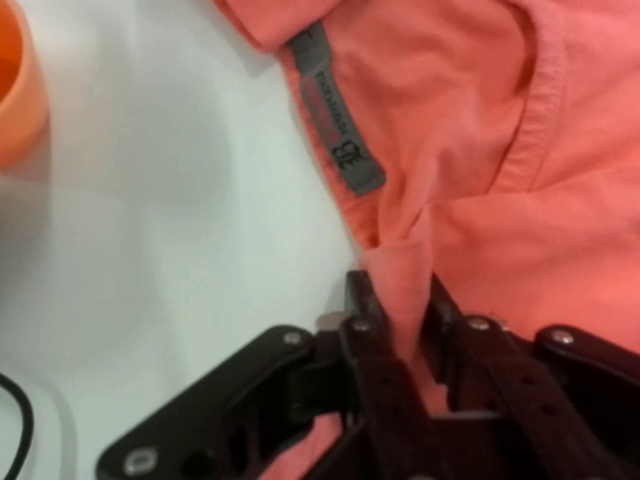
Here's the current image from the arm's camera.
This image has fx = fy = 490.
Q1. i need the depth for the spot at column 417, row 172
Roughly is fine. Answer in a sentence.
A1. It's roughly 17 cm from the lens.

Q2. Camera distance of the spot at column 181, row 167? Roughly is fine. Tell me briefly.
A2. Maybe 18 cm.

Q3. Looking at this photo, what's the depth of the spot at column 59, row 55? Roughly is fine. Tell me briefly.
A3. 18 cm.

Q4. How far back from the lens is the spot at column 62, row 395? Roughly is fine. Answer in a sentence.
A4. It's roughly 17 cm from the lens.

